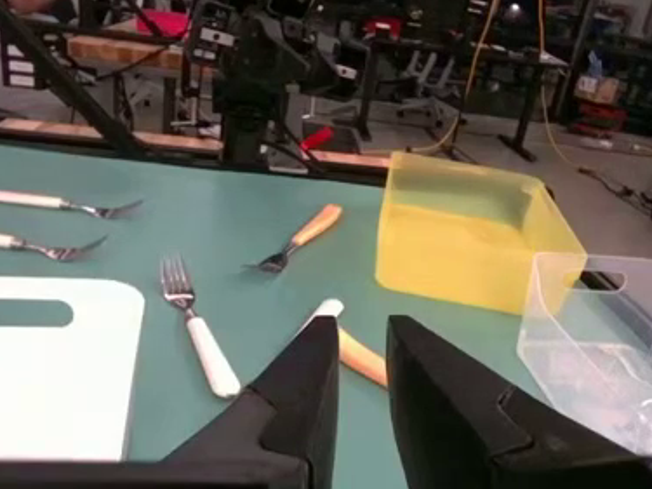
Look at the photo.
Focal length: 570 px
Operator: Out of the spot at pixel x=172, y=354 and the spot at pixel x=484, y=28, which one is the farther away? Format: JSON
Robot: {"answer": "spot at pixel x=484, y=28"}
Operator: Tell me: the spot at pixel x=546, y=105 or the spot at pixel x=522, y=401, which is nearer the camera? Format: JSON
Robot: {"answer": "spot at pixel x=522, y=401"}
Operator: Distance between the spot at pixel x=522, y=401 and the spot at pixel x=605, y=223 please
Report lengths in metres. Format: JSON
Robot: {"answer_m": 3.09}
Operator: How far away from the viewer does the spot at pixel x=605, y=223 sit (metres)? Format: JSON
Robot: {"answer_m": 2.84}
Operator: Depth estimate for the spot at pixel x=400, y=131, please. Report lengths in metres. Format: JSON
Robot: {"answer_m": 3.59}
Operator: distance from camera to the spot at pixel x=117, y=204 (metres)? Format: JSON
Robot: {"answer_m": 0.51}
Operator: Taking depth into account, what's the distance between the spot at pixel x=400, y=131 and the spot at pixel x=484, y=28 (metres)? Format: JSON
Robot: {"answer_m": 0.77}
